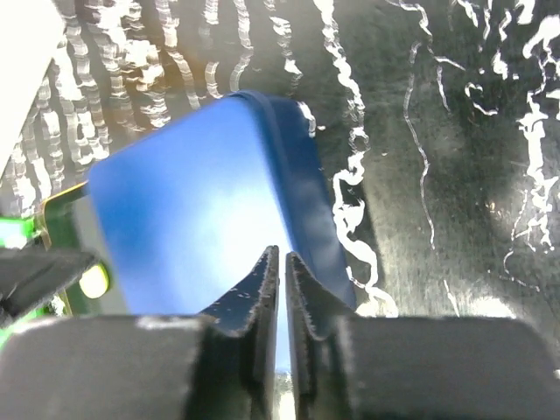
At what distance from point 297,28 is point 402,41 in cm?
7.7

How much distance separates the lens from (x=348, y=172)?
24.9 cm

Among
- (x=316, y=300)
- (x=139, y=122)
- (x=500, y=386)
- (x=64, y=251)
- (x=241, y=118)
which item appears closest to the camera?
(x=500, y=386)

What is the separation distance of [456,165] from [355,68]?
9.3 centimetres

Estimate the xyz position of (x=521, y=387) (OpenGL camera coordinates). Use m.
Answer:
(0.021, -0.015, -0.030)

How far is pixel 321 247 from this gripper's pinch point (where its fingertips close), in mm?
90

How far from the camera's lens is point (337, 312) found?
0.082m

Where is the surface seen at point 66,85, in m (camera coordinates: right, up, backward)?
(-0.255, 0.151, -0.399)

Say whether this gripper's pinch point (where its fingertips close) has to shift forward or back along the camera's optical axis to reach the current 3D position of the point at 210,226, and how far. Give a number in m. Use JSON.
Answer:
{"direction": "forward", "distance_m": 0.080}

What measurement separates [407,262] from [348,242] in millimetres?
44

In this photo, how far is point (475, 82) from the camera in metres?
0.201

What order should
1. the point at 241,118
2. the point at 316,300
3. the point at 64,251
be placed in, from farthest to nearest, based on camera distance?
the point at 64,251 → the point at 241,118 → the point at 316,300

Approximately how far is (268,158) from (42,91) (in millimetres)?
389

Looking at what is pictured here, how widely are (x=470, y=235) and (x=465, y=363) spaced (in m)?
0.211

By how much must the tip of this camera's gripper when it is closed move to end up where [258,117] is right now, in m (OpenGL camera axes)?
(-0.013, 0.076, -0.053)

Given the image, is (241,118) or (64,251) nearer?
(241,118)

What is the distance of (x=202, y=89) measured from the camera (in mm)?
301

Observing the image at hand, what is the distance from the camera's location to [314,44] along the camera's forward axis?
0.803ft

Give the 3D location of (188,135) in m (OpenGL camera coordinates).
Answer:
(-0.062, 0.051, -0.223)

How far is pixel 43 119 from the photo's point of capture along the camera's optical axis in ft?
1.428

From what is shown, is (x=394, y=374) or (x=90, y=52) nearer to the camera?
(x=394, y=374)

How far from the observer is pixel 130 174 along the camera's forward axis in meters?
0.257

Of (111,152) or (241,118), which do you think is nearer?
(241,118)

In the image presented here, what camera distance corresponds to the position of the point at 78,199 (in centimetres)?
42.2

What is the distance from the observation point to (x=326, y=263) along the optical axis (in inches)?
9.34

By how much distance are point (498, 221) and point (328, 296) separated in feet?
0.543

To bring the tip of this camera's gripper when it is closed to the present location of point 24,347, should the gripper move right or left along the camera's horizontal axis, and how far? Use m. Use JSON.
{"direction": "left", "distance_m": 0.023}
